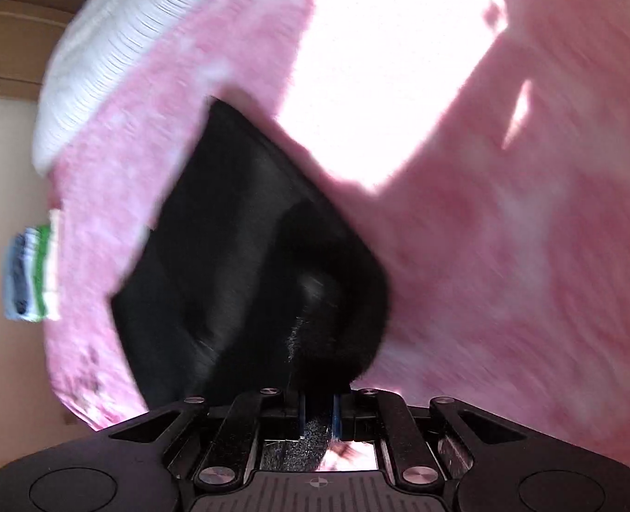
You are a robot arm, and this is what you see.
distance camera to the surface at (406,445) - 0.07 m
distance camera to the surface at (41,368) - 1.31 m
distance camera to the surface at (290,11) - 0.33 m
